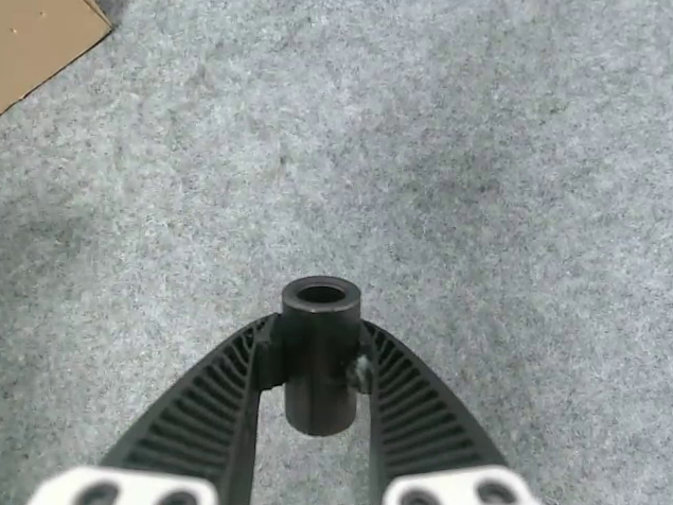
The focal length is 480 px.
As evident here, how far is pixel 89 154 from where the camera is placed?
277 mm

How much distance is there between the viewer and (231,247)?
0.26m

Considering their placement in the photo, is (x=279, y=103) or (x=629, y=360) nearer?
(x=629, y=360)

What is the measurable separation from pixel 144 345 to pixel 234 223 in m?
0.08

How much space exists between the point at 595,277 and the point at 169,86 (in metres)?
0.25

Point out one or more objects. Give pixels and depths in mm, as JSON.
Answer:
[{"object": "box", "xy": [39, 35], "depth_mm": 257}, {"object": "black sleeve", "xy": [321, 359], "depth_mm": 122}]

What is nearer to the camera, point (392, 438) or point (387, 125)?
point (392, 438)

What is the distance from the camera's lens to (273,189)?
0.26 meters

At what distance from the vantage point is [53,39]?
0.27 metres

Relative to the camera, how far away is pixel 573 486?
0.23m

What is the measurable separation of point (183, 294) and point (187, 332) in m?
0.02

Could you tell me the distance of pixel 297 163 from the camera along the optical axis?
264 mm

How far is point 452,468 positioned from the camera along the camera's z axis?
0.266ft

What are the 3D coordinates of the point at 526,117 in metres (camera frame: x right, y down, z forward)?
(0.102, -0.072, 0.254)

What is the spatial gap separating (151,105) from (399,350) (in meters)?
0.23

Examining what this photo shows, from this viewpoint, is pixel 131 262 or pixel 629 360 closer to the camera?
pixel 629 360

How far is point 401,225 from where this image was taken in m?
0.25

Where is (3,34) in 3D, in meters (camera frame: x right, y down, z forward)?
(-0.169, -0.111, 0.244)
